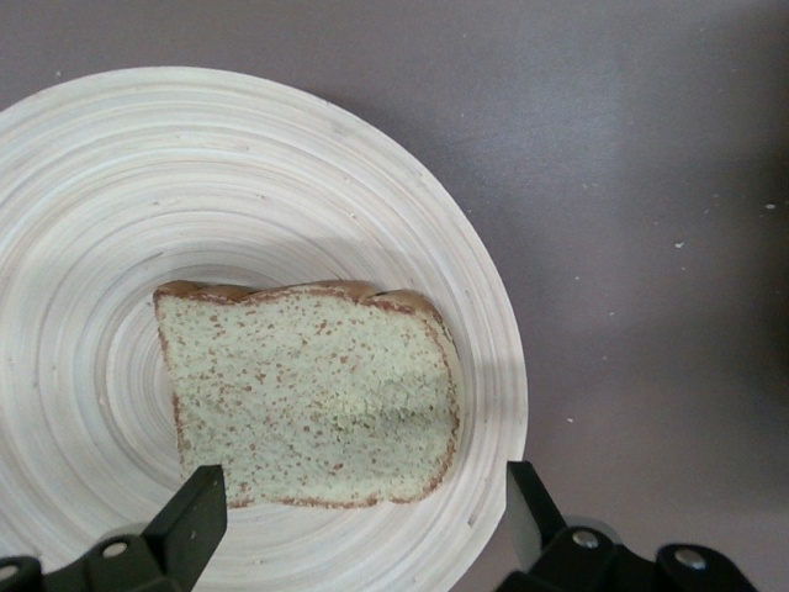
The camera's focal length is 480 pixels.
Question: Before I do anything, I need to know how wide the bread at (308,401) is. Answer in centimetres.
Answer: 14.2 cm

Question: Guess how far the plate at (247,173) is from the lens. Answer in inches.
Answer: 8.4 in

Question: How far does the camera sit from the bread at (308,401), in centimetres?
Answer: 23.0 cm

